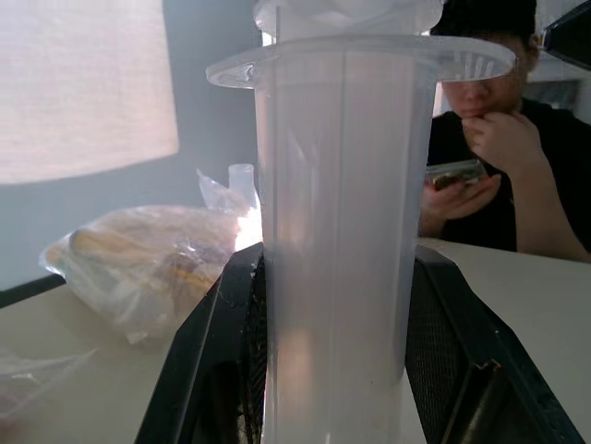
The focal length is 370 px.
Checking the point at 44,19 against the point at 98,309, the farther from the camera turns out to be the point at 44,19.
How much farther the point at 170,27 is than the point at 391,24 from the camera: 0.700 metres.
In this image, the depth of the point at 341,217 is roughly 0.073 metres.
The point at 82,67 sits 0.657 metres from the camera.
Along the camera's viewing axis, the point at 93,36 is 0.659 metres out.
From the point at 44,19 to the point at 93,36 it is 0.079 metres.
